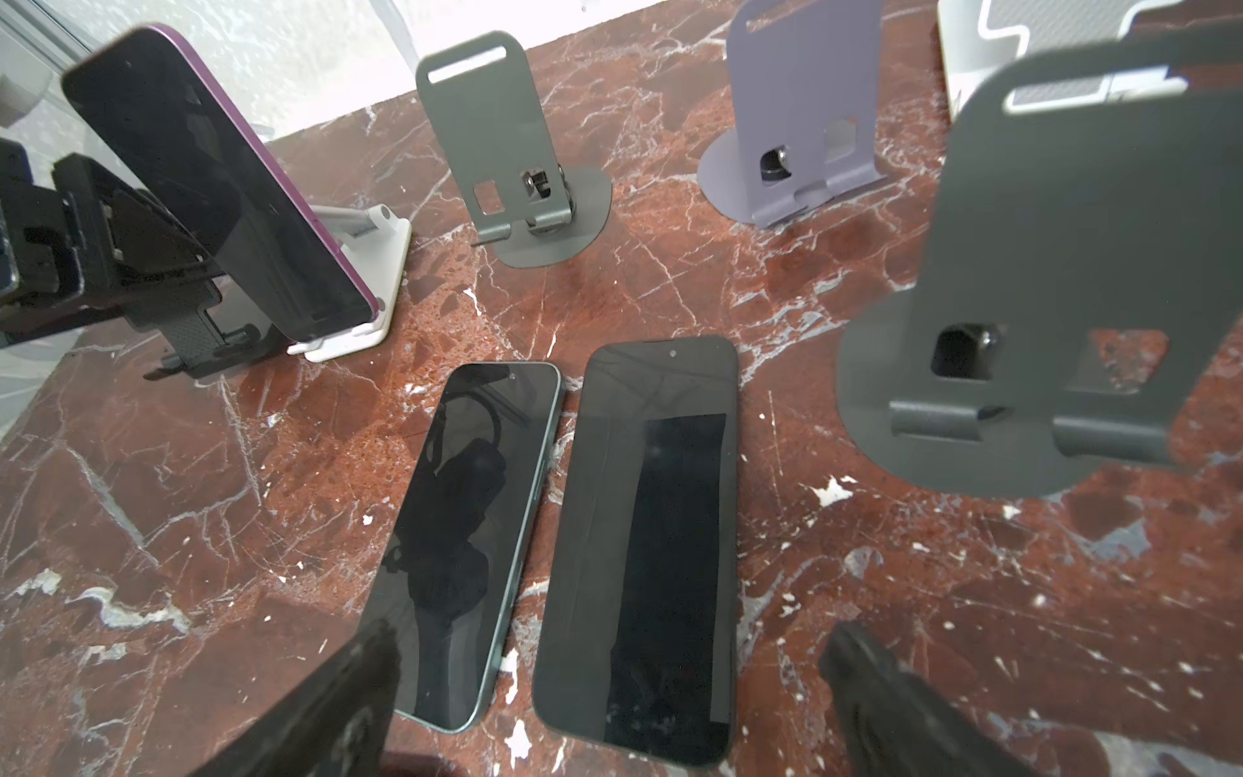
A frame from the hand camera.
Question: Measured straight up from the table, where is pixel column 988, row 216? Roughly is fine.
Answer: around 8 centimeters

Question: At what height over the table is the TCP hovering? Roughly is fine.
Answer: around 8 centimeters

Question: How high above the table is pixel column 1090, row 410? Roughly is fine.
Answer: around 4 centimeters

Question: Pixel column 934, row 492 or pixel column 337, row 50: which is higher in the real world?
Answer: pixel column 337, row 50

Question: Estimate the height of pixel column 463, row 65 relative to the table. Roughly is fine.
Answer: around 10 centimeters

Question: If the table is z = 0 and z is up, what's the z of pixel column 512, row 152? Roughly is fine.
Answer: around 6 centimeters

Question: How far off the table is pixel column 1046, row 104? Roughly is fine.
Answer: around 10 centimeters

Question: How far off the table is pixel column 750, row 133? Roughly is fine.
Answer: around 5 centimeters

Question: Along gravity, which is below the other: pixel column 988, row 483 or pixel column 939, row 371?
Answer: pixel column 988, row 483

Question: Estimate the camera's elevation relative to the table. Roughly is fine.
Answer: around 18 centimeters

